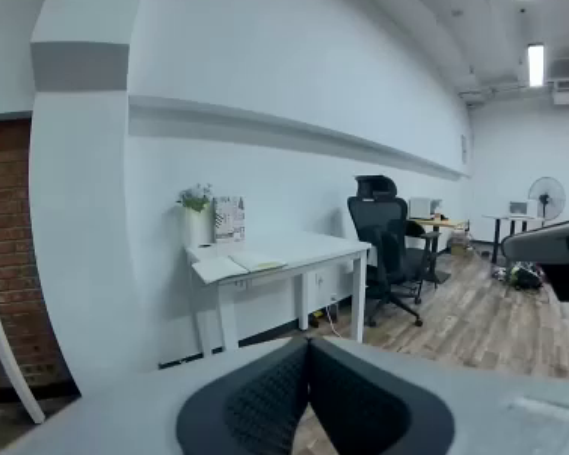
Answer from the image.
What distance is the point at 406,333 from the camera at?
About 1.45 meters.
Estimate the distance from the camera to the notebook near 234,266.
About 0.78 meters.
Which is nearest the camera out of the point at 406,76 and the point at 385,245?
The point at 385,245.
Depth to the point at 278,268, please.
About 0.82 meters.
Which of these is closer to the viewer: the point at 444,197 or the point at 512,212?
The point at 512,212.
